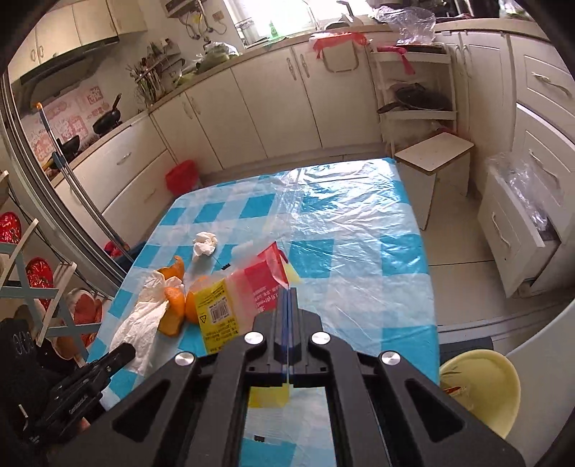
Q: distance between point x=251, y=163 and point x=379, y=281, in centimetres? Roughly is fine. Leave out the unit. 140
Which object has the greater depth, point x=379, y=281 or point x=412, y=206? point x=412, y=206
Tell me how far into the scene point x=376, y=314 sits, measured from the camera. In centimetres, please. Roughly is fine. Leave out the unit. 19
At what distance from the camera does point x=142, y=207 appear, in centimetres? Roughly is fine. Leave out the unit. 124
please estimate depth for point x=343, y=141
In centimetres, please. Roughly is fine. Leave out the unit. 118
